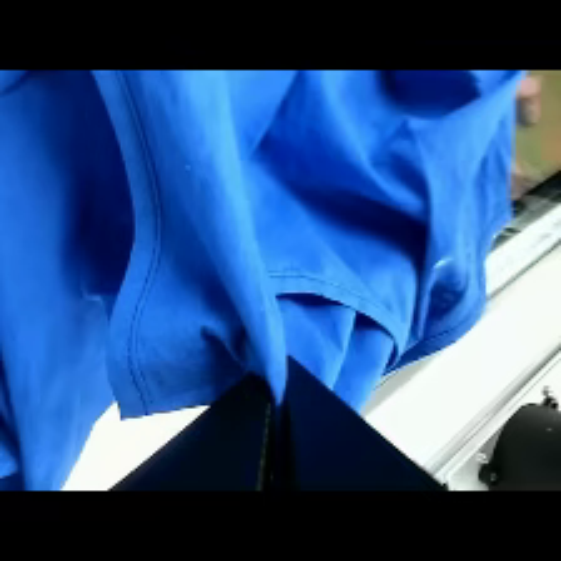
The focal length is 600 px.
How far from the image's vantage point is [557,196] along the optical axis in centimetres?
50.4

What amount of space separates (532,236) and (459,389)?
0.14 m

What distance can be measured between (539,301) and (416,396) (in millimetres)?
161

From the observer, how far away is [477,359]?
0.46 m

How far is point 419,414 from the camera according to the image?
43.1 centimetres

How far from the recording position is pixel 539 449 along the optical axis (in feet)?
1.48

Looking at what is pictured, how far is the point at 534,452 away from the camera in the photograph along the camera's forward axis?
1.484 ft

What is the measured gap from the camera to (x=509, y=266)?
477mm

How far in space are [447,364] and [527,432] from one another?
0.10 m

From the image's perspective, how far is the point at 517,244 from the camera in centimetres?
47.9

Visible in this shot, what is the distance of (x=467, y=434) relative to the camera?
0.47 metres

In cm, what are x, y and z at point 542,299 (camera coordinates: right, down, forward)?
(23.6, 0.8, 50.8)

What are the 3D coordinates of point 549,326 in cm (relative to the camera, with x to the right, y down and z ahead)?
(24.8, 3.2, 51.9)

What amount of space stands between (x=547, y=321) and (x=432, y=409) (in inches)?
6.10

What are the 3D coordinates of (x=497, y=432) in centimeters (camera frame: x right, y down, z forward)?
(18.8, 11.4, 48.1)

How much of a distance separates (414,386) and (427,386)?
0.01 meters

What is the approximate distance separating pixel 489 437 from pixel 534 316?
0.359 feet

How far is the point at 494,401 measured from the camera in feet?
1.59
